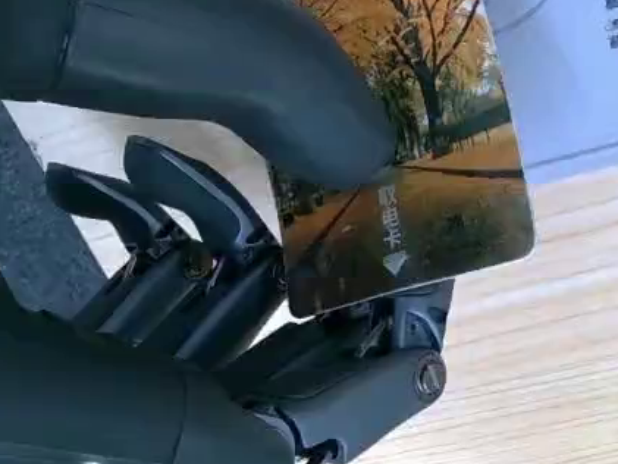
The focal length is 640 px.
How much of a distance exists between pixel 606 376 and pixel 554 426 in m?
0.03

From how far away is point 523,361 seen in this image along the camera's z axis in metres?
0.22

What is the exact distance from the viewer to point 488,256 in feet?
0.39

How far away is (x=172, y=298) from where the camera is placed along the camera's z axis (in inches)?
5.88

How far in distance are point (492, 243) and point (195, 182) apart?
0.07 metres

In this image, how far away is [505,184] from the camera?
11.5 cm

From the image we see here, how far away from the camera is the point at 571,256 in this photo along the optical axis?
0.19 m

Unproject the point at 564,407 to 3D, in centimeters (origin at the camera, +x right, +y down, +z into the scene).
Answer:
(9.5, 6.5, 22.5)

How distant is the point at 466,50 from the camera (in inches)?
4.56

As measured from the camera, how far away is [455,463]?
248mm

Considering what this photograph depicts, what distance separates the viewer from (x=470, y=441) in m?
0.24

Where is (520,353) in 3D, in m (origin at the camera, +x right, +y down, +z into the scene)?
(0.075, 0.043, 0.216)

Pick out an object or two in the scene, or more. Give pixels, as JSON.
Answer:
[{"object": "card", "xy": [408, 159]}]

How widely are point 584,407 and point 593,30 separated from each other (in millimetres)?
145

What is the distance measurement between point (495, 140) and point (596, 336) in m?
0.12
